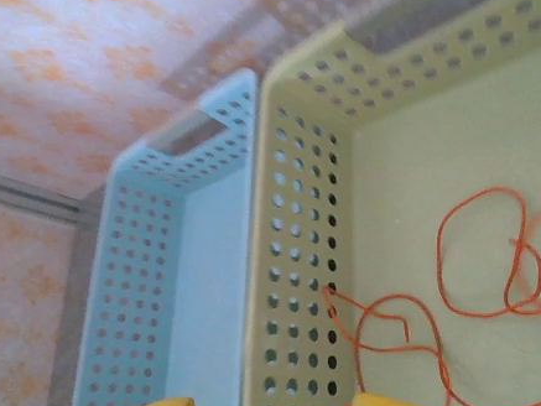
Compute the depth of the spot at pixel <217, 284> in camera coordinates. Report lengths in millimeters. 419 millimeters
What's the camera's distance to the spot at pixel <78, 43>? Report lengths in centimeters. 43.7 centimeters
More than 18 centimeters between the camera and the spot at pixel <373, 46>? yep
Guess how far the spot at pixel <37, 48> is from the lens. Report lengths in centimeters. 44.5 centimeters
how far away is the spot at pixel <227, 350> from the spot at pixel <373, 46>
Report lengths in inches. 9.9 inches
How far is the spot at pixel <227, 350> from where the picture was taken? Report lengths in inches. 15.1 inches
